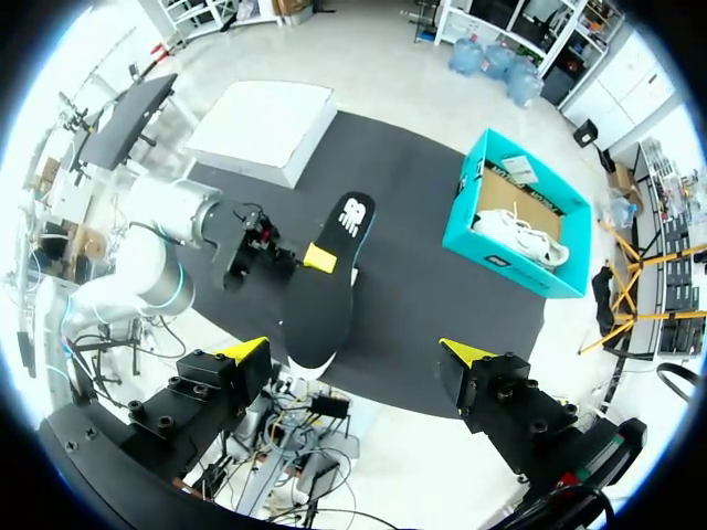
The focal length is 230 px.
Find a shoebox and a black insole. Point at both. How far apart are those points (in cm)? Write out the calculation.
Shoebox: at (502, 177), depth ~ 56.1 cm
Black insole: at (317, 304), depth ~ 28.7 cm
Offset across the image ~ 56.6 cm
Depth offset = 56.1 - 28.7 = 27.4 cm
Total distance = sqrt(offset across the image**2 + depth offset**2) = sqrt(56.6**2 + 27.4**2) = 62.9 cm
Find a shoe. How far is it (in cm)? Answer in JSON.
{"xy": [499, 225], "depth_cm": 46.7}
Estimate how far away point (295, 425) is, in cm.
100.1
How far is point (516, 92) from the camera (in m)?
1.373
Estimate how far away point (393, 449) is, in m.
1.132
